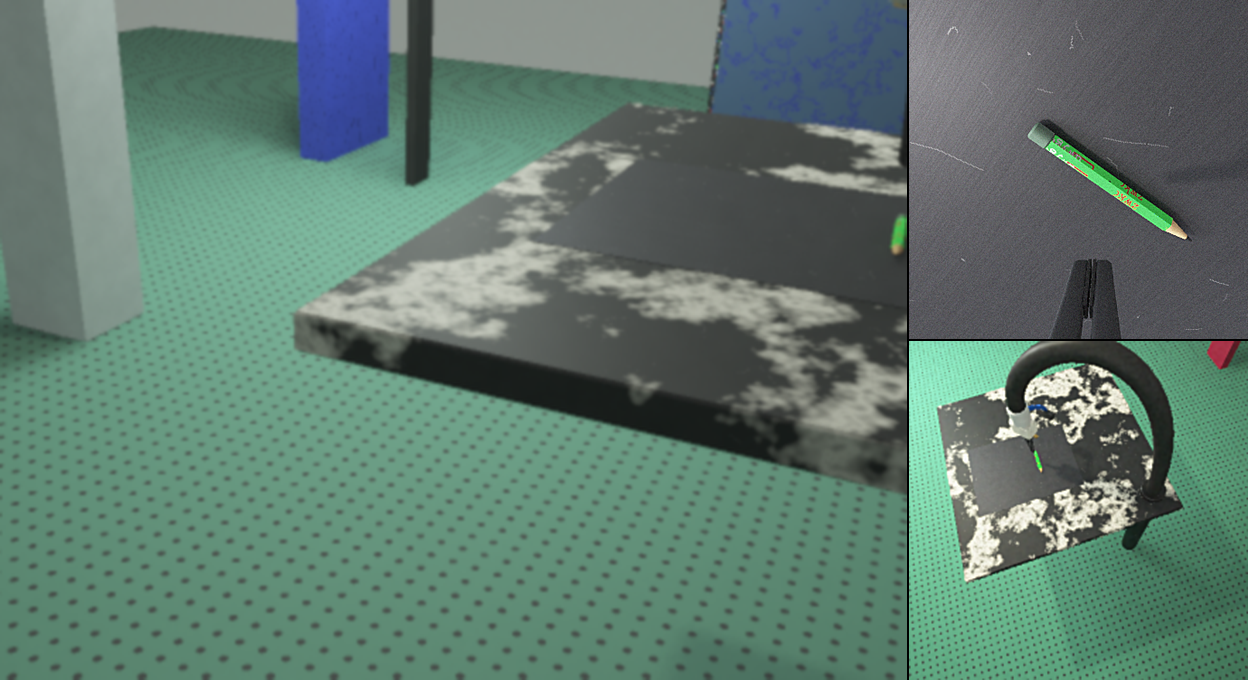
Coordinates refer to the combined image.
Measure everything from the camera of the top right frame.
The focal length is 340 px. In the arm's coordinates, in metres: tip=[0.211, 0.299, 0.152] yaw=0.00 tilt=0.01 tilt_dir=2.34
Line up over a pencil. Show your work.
Pencil: pixel (1103, 179)
Where the gripper would land: (1100, 187)
Error right in the picture ≈ 0.002 m
Error up in the picture ≈ 0.010 m
Picture right, in the arm's axes = (cos(yaw), sin(yaw)) = (cos(0.00), sin(0.00)) = (1.000, 0.000)
Picture up, in the arm's axes = (-sin(yaw), cos(yaw)) = (0.000, 1.000)
Move = error right × picture right + error up × picture up = 0.002 × (1.000, 0.000) + 0.010 × (0.000, 1.000) = (0.002, 0.010) m
Target = tip + move = (0.211, 0.299) + (0.002, 0.010) = (0.213, 0.309) m
Length of the move = √(0.002² + 0.010²) = 0.010 m
Lined up to begin with (within 0.02 m)? 0.010 < 0.02, so yes
